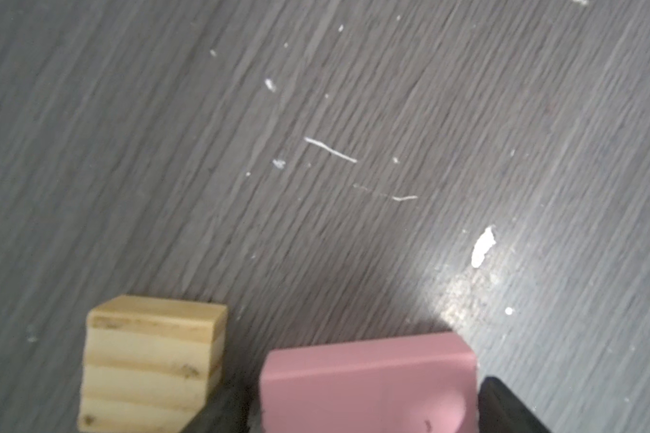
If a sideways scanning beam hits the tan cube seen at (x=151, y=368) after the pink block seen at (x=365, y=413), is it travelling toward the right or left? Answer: left
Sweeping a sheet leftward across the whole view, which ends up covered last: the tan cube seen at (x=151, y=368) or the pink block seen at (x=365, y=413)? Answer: the tan cube
